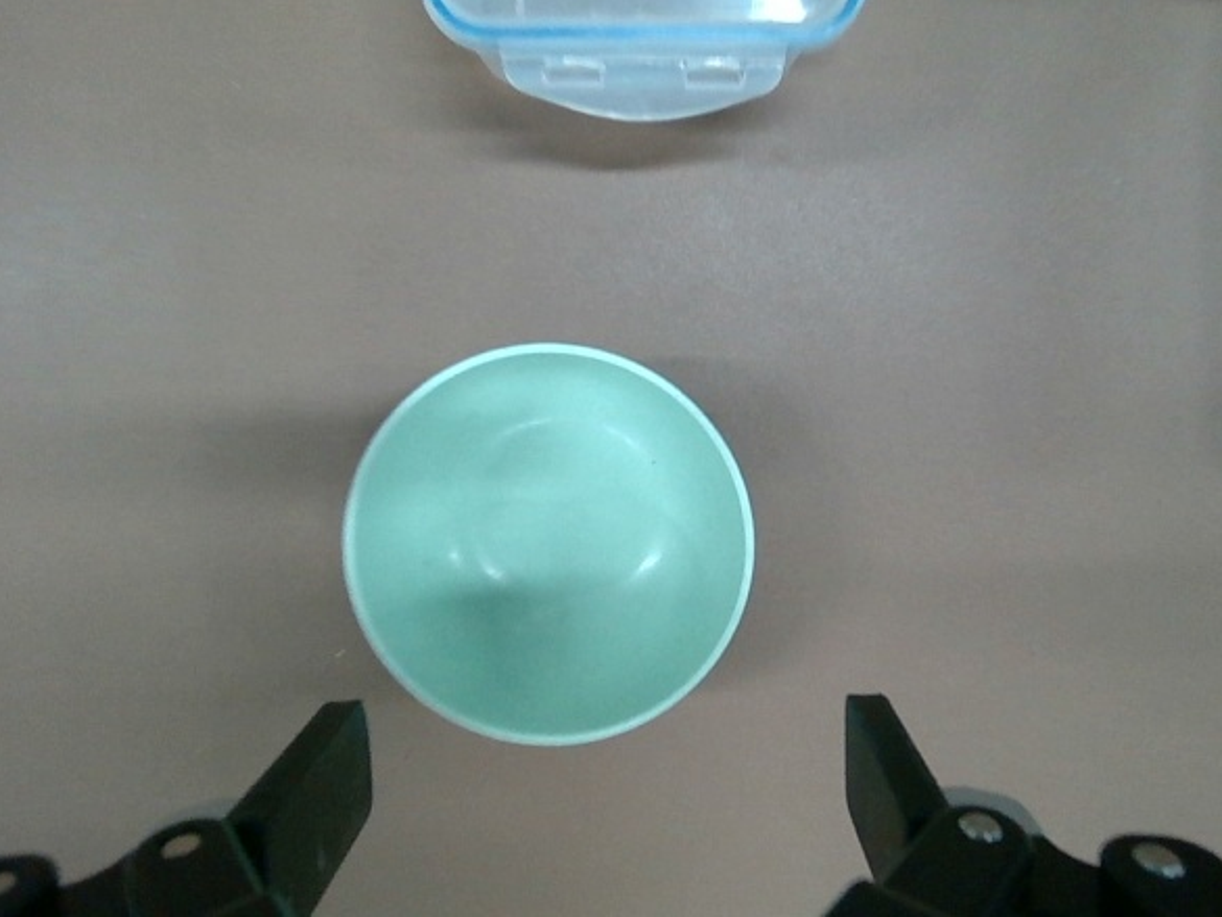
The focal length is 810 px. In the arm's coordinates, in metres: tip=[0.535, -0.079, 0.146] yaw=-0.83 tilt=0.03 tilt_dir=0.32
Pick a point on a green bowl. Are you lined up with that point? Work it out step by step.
Green bowl: at (552, 521)
Spot straight below the gripper: (624, 543)
Error right in the image ~ -0.027 m
Error up in the image ~ 0.009 m
Image right, in the arm's axes = (cos(yaw), sin(yaw)) = (cos(-0.83), sin(-0.83)) = (0.675, -0.738)
Image up, in the arm's axes = (-sin(yaw), cos(yaw)) = (0.738, 0.675)
Move = error right * image right + error up * image up = -0.027 * (0.675, -0.738) + 0.009 * (0.738, 0.675) = (-0.012, 0.026) m
New position = tip + move = (0.535, -0.079) + (-0.012, 0.026) = (0.523, -0.053) m
Length of the move = sqrt((-0.012)**2 + 0.026**2) = 0.029 m
Lined up (within 0.02 m)? 0.029 >= 0.02, so no
